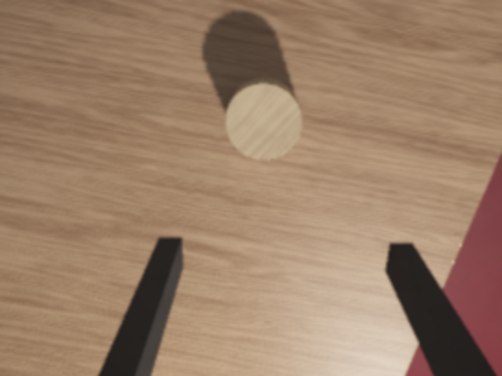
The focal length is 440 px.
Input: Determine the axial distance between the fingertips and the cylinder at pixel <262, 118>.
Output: Looking down the gripper's axis, the fingertips are behind the cylinder at pixel <262, 118> by 8.2 inches.
